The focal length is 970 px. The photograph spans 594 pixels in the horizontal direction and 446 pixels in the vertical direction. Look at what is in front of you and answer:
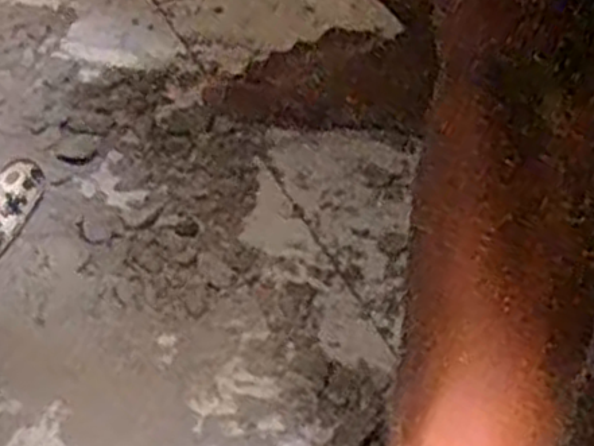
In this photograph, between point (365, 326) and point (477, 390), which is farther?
point (365, 326)

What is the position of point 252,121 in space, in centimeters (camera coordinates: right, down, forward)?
(-2.9, -6.7, 63.8)

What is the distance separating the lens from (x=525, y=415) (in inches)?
12.41

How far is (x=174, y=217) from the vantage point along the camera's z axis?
1.848 ft

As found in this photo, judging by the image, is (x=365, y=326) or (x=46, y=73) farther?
(x=46, y=73)

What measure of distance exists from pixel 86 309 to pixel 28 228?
2.66 inches

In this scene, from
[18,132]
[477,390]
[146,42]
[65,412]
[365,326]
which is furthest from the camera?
[146,42]

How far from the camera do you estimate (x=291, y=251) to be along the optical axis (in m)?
0.56

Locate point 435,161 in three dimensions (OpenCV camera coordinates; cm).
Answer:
(8.5, -3.9, 60.9)

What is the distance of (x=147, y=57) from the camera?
70.8 centimetres

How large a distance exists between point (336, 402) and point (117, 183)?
20.5cm

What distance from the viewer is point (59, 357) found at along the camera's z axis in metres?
0.49

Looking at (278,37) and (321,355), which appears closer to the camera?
(321,355)

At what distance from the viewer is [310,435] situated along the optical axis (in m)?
0.47

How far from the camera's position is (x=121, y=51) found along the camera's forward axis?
71.2 cm

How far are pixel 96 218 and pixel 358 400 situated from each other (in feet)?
0.62

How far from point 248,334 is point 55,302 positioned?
10.5cm

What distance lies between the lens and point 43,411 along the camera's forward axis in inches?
18.50

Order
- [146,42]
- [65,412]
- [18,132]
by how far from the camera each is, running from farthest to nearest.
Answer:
[146,42] > [18,132] > [65,412]

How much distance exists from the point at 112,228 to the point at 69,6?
11.15 inches

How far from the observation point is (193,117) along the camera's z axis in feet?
2.11

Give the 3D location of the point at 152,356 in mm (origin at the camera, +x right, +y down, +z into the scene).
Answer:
(-74, 69, 497)

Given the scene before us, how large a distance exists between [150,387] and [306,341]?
85mm
